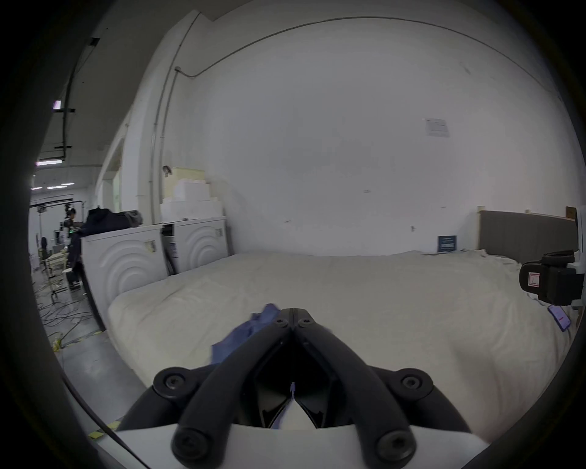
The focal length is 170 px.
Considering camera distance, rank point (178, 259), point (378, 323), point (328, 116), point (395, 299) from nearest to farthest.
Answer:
point (378, 323) < point (395, 299) < point (178, 259) < point (328, 116)

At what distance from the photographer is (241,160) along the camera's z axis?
59.30 inches

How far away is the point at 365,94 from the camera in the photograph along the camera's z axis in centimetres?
101.6

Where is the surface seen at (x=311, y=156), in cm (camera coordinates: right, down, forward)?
(14.3, -61.9, 127.1)

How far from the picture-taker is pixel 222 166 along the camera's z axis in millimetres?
1603

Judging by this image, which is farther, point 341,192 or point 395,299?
point 341,192

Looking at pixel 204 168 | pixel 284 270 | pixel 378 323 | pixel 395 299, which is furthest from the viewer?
pixel 204 168

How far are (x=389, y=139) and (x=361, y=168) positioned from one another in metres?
0.328

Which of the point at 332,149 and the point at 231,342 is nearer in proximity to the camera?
the point at 231,342

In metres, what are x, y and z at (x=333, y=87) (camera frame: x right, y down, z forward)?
(0.335, -1.254, 1.093)

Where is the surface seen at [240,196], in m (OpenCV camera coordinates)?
(-0.499, -0.362, 1.565)

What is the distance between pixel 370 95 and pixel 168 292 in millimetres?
1884

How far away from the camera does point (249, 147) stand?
1459 millimetres

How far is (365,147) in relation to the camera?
1111 mm

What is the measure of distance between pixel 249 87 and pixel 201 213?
1428 mm

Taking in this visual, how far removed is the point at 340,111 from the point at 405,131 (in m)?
0.532

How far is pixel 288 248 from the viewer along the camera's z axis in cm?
145.6

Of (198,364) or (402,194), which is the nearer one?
(198,364)

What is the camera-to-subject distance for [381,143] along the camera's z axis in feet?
3.480

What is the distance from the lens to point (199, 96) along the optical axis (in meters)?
1.623

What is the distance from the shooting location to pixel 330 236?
1309mm

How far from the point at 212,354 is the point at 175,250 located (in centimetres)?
96.9

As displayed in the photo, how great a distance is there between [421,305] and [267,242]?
1.278m
